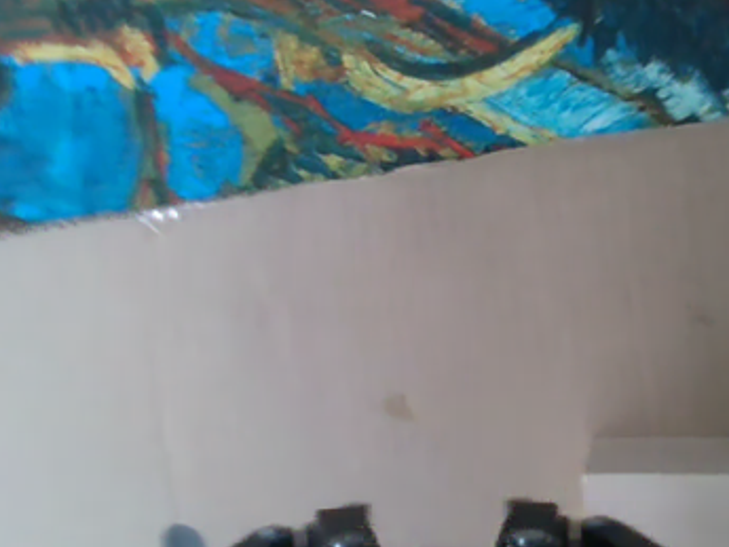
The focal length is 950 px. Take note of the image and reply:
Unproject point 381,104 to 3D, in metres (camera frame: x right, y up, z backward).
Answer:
(0.008, 0.075, -0.425)

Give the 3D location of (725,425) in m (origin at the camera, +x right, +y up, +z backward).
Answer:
(0.149, -0.063, -0.385)

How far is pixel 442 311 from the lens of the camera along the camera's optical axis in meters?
0.416

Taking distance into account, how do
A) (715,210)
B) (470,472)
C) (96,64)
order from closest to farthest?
1. (715,210)
2. (470,472)
3. (96,64)

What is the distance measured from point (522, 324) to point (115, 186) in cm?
20.1

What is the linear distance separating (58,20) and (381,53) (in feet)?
0.514

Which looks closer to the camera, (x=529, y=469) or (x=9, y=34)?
(x=529, y=469)

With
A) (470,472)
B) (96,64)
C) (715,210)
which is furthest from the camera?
(96,64)

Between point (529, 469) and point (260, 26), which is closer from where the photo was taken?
point (529, 469)

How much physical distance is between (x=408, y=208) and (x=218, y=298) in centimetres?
9.8

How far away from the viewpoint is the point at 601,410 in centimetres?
39.9

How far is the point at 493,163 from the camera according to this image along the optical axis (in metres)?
0.409

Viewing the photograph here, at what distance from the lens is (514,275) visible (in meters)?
0.407

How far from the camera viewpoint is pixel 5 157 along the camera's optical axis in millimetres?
473

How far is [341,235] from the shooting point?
0.428m

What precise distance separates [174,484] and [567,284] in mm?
204

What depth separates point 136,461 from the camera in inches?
18.07

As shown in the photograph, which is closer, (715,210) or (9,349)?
(715,210)

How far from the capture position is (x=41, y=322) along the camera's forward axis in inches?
18.46

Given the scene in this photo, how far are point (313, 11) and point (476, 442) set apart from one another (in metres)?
0.205

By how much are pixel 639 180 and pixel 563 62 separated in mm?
61

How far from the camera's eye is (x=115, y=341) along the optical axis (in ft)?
1.506

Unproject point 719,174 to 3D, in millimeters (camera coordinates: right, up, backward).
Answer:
(147, 41, -384)
